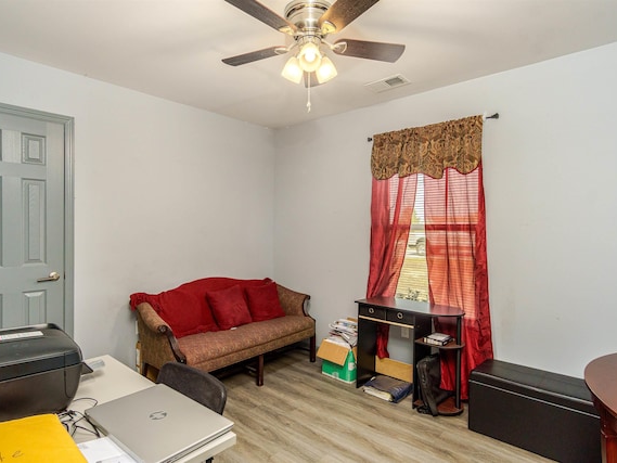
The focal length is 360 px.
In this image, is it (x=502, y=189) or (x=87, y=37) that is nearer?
(x=87, y=37)

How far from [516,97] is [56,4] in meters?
3.16

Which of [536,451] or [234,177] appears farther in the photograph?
[234,177]

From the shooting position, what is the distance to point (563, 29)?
7.45 ft

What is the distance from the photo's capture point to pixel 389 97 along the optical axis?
11.3 feet

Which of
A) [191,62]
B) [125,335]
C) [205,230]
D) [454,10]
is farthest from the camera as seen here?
[205,230]

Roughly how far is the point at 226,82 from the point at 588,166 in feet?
9.32

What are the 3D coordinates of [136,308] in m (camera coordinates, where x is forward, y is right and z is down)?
(3.15, -1.52, 0.68)

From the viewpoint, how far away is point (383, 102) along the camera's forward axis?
3591 millimetres

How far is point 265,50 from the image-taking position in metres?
1.93

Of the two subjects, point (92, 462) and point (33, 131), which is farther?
point (33, 131)

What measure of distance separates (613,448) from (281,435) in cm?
185

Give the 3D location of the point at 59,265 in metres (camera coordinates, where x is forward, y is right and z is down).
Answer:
(2.85, -2.00, 0.27)

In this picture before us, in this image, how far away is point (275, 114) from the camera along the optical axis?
3.98m

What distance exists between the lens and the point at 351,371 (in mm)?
3355

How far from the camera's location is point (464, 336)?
3.00 meters

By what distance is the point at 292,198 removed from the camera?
441cm

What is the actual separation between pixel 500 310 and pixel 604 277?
28.2 inches

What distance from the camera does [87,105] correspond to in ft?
9.75

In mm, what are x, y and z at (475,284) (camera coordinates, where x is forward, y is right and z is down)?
(2963, 1364, 434)

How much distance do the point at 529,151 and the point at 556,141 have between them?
177 mm

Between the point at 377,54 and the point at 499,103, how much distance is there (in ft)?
4.95

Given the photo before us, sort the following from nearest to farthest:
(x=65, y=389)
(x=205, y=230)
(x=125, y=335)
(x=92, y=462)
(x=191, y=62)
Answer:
(x=92, y=462)
(x=65, y=389)
(x=191, y=62)
(x=125, y=335)
(x=205, y=230)
